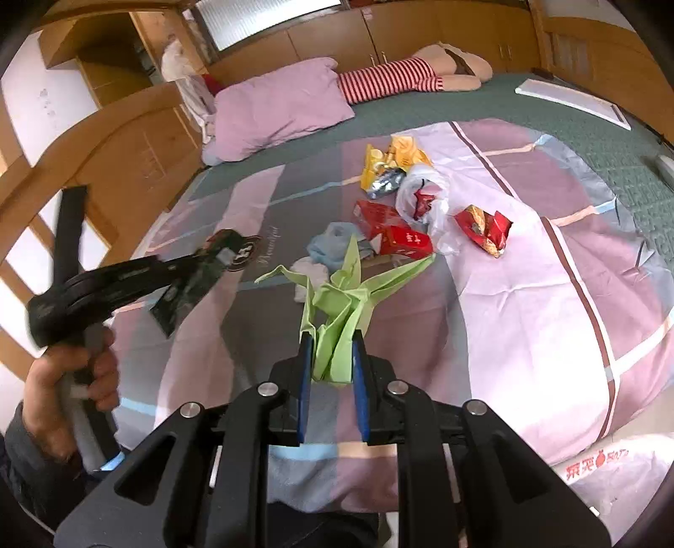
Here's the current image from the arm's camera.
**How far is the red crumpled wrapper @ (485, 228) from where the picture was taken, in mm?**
239 mm

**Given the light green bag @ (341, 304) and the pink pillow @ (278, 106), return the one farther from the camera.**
the pink pillow

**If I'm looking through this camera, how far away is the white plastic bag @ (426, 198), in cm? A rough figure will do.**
28 cm

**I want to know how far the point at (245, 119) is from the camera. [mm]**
764 mm

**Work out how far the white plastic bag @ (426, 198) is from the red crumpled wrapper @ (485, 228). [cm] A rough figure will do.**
8 cm

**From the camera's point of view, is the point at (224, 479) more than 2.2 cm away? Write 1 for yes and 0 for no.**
1

